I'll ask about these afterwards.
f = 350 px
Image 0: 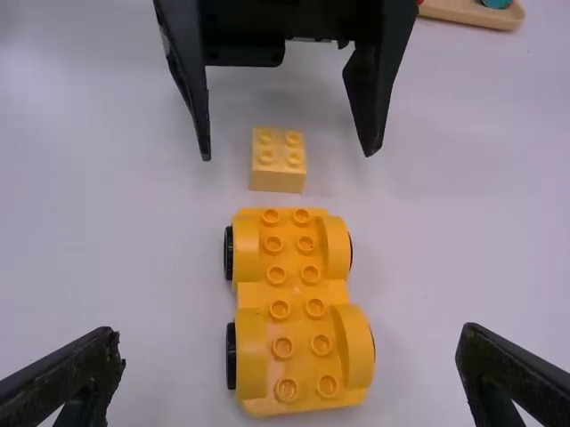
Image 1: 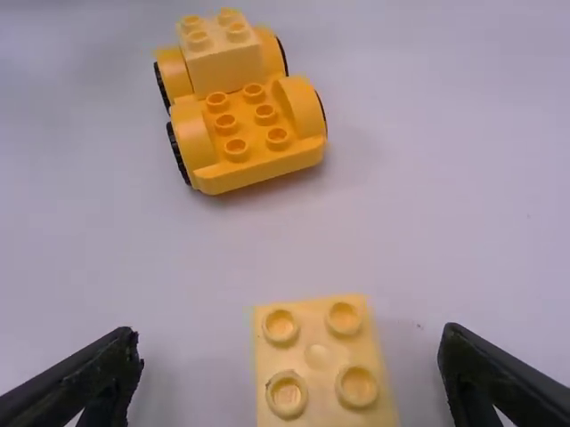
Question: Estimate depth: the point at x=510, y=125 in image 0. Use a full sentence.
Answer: The distance from the camera to the point at x=510, y=125 in image 0 is 30 cm.

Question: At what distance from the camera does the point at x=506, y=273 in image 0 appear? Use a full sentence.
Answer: The estimated depth of the point at x=506, y=273 in image 0 from the camera is 21 cm.

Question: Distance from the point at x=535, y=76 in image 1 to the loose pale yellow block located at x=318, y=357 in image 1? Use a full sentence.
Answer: distance from the loose pale yellow block located at x=318, y=357 in image 1 to the point at x=535, y=76 in image 1 is roughly 20 cm

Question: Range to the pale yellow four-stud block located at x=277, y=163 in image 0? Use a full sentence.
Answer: Looking through the camera, the pale yellow four-stud block located at x=277, y=163 in image 0 is about 20 cm away.

